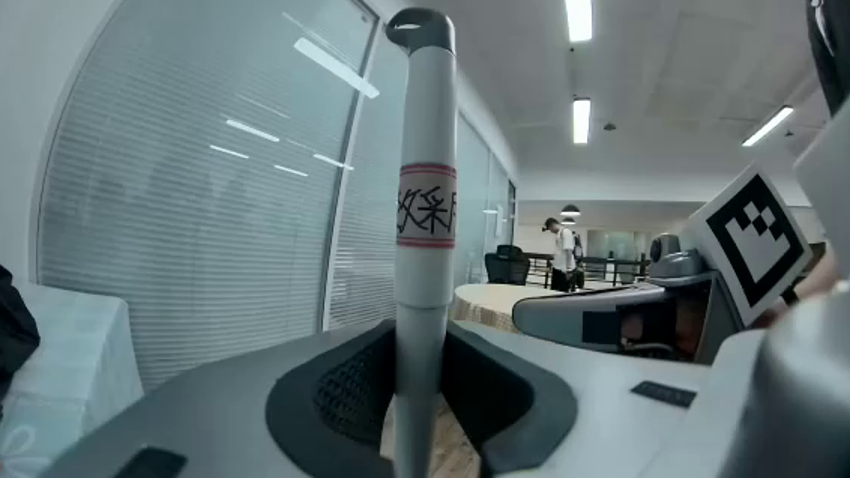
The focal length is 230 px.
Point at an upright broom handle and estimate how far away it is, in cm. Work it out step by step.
Location: (422, 265)
Opposite edges: (396, 269), (453, 268)
Span in pixels = √((453 − 396)² + (269 − 268)²) = 57 px
True span ≈ 2.1 cm
Depth = focal length × true span / span in pixels = 230 × 2.1 / 57 = 8.5 cm
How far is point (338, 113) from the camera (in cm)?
101.6
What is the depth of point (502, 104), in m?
3.234
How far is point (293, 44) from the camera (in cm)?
78.2
